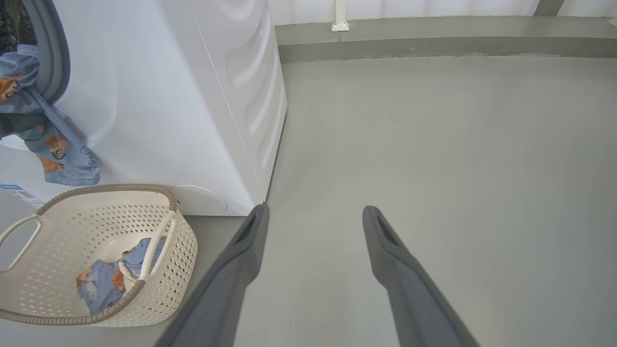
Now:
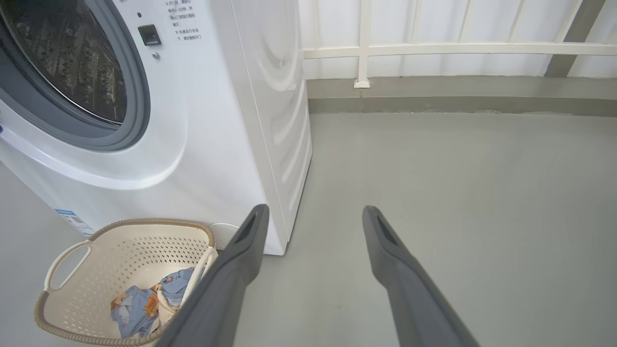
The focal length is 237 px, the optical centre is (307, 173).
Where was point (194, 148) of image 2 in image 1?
[129, 93]
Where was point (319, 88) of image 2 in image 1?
[292, 33]
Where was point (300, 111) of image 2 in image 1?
[266, 54]
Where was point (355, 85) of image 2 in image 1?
[332, 28]
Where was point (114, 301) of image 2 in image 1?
[80, 278]
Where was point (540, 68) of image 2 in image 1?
[529, 7]
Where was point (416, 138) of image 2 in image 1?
[399, 85]
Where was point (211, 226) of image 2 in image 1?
[173, 189]
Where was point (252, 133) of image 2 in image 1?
[197, 69]
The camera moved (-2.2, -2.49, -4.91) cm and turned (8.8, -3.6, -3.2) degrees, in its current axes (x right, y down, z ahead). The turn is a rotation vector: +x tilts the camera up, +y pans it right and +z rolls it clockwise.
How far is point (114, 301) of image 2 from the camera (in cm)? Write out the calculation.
Match in image 1: (80, 278)
Lens distortion: too large to triangulate
Depth ≈ 48.2 cm
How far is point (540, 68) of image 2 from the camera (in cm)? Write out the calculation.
Match in image 1: (529, 7)
Lens distortion: too large to triangulate
Depth ≈ 93.2 cm
